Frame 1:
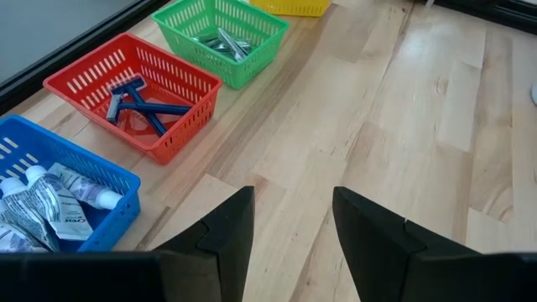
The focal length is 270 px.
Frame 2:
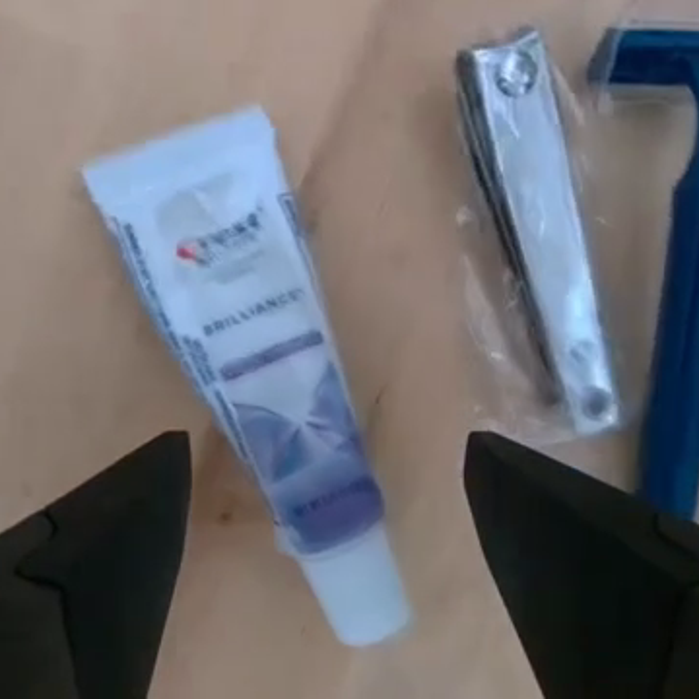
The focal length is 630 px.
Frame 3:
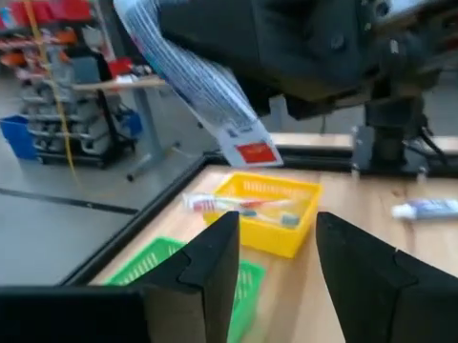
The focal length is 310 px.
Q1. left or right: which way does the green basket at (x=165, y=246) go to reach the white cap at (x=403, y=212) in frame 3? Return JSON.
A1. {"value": "right"}

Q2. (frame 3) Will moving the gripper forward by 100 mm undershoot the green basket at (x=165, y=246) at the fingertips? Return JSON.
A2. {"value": true}

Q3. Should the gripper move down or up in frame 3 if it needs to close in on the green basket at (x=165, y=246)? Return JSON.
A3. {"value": "down"}

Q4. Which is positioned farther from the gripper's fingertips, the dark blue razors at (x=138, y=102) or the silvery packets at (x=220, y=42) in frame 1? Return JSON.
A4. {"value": "silvery packets"}

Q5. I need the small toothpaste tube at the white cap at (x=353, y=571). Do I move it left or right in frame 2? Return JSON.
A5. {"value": "right"}

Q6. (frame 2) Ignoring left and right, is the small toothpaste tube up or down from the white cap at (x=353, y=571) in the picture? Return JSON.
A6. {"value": "up"}

